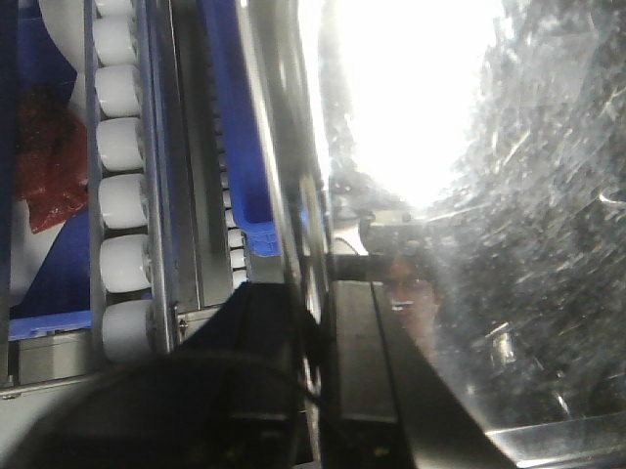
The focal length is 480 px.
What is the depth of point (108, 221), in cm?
25.6
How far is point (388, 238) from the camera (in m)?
0.12
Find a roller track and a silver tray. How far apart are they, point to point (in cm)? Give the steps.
Roller track: at (121, 195), depth ≈ 25.5 cm
Silver tray: at (529, 195), depth ≈ 13.3 cm
Gap across the image ≈ 15.7 cm
Depth gap = 25.5 − 13.3 = 12.2 cm
Distance = √(gap across the image² + depth gap²) = √(15.7² + 12.2²) = 19.9 cm
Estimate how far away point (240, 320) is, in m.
0.09
